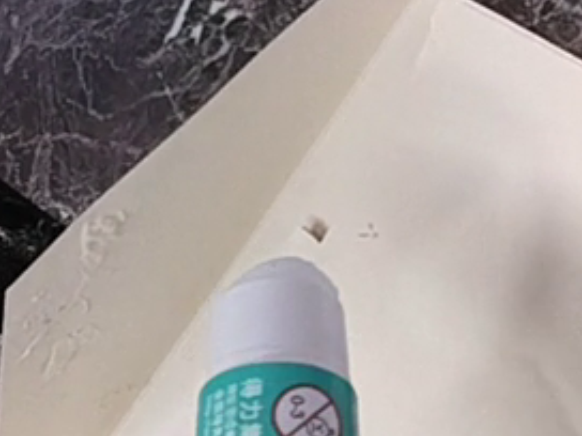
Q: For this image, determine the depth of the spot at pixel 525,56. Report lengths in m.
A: About 0.151m
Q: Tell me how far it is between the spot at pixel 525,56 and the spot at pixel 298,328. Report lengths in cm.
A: About 8.6cm
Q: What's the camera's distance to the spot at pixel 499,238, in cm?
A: About 14.6cm
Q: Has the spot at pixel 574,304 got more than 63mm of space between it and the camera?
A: Yes
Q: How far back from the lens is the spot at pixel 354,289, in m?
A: About 0.167m
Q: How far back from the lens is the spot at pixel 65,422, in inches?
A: About 7.4in
